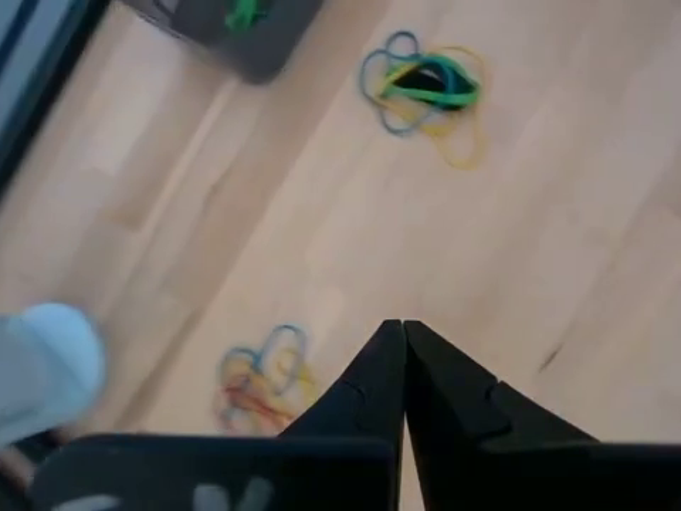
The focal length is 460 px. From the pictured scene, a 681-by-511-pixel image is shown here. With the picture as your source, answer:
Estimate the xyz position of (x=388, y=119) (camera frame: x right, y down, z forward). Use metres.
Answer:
(0.037, -0.105, 0.358)

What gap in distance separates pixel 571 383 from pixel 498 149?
17.4 cm

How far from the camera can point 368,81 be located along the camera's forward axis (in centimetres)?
36.4

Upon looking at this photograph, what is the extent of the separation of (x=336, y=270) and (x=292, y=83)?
159 millimetres

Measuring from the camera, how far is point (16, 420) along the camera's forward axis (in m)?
0.336

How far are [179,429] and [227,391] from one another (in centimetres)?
5.5

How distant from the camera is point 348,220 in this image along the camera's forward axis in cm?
35.9

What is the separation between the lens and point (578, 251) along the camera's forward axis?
320mm

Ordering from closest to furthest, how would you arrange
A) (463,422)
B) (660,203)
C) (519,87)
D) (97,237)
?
(463,422) < (660,203) < (519,87) < (97,237)

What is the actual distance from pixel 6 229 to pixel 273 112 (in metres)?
0.281

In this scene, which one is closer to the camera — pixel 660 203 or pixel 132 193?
pixel 660 203

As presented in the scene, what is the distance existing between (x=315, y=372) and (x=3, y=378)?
0.225 metres

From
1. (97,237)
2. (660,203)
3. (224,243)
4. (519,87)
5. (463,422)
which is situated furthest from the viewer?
(97,237)

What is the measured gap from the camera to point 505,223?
33.2 cm

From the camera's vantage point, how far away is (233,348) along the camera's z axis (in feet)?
1.220

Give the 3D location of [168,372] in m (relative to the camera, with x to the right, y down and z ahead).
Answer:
(-0.144, 0.098, 0.384)

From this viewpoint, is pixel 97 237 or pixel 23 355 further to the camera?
pixel 97 237

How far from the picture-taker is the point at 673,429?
297 millimetres

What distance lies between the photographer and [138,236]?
0.400 meters

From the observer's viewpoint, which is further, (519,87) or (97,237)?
(97,237)

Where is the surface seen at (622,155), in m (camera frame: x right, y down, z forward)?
(0.197, -0.070, 0.318)

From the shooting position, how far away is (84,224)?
1.356 ft

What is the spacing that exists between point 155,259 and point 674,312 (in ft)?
1.297
